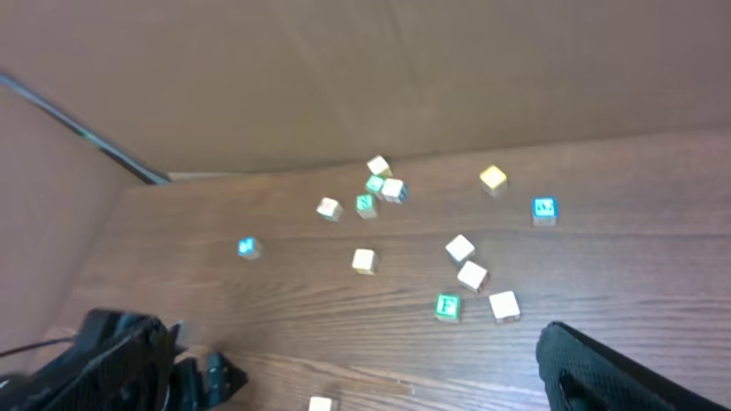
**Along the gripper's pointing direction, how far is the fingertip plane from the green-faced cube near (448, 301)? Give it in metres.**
0.335

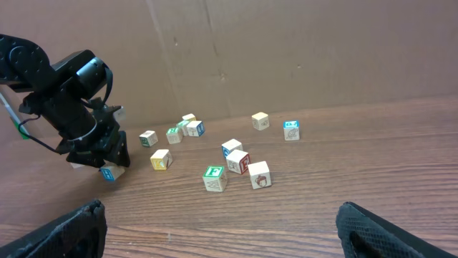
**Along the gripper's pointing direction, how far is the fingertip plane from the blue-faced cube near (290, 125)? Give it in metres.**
0.367

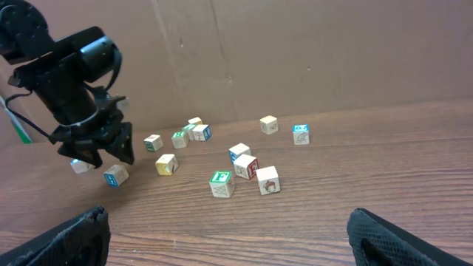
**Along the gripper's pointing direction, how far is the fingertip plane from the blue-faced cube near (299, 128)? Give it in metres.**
0.368

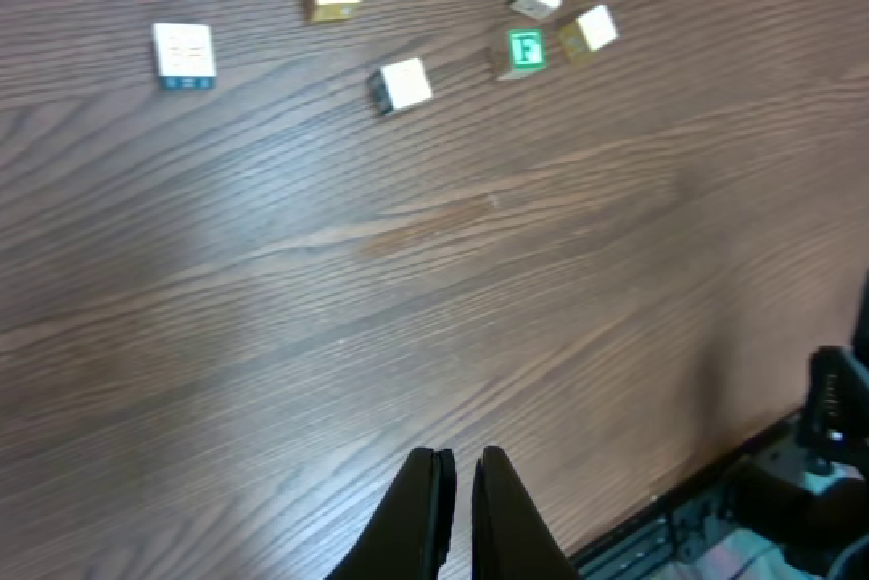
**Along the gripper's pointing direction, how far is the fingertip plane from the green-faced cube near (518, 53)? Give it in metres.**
0.374

